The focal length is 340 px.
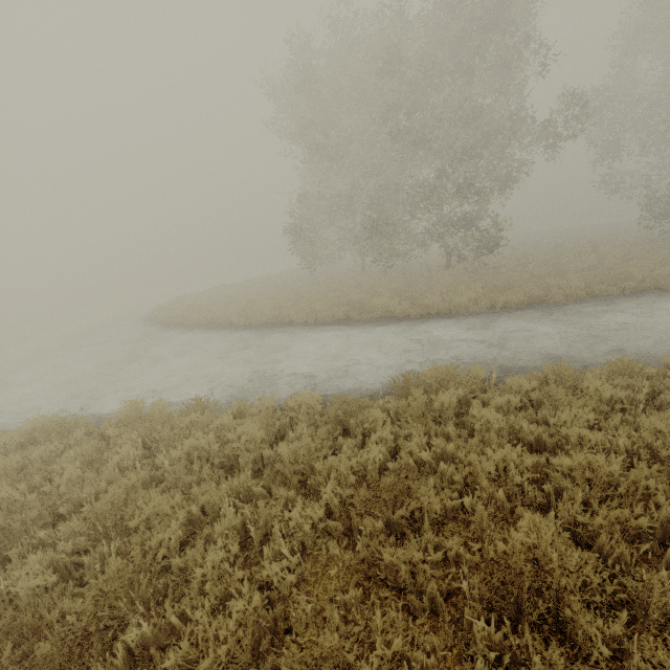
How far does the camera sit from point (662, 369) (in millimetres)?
6008

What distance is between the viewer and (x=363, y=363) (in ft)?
30.8

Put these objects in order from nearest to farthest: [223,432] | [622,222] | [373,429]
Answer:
[373,429] → [223,432] → [622,222]

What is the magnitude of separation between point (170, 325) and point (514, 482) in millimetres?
18892

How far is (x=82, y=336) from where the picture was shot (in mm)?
19688

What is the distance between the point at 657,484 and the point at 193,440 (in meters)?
5.94

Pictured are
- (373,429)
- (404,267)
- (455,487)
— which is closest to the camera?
(455,487)

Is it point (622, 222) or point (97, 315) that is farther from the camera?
point (622, 222)

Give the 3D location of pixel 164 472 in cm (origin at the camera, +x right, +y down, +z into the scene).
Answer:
(-273, 221, 538)

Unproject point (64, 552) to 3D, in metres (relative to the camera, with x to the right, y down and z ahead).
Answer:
(-3.17, 2.54, 3.92)

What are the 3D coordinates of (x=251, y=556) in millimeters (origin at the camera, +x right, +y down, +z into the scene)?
(-948, 2522, 3816)

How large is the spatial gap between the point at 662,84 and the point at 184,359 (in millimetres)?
32817

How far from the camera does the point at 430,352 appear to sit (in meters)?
9.51

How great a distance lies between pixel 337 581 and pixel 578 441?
12.4 ft

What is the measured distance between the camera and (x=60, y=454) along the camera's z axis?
21.6 feet

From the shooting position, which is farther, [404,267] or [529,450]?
[404,267]

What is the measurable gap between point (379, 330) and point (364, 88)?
1580 centimetres

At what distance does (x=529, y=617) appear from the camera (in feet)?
8.39

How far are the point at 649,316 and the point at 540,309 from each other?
2.87 metres

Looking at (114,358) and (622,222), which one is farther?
(622,222)

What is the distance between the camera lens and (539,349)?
28.3ft

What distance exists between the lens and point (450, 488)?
14.1ft
